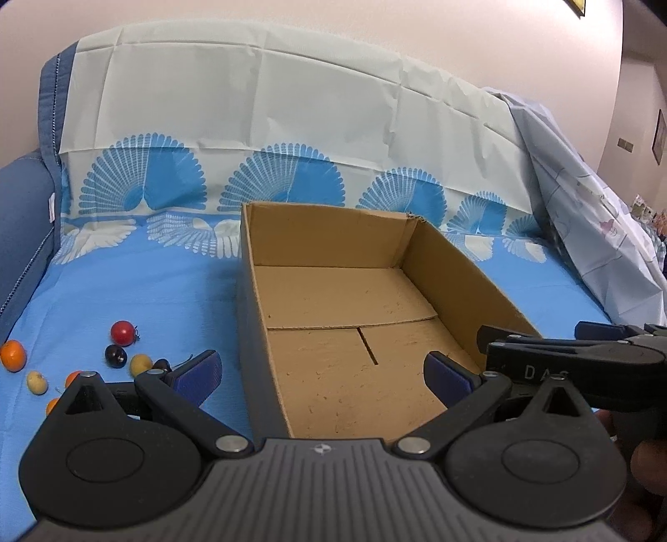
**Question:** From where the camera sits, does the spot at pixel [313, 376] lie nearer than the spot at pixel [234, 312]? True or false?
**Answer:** true

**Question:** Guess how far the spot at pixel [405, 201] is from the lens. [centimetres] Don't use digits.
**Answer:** seventy-four centimetres

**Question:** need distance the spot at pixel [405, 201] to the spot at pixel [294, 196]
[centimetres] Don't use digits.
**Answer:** twenty-eight centimetres

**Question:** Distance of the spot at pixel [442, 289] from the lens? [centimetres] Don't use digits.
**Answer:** forty-four centimetres

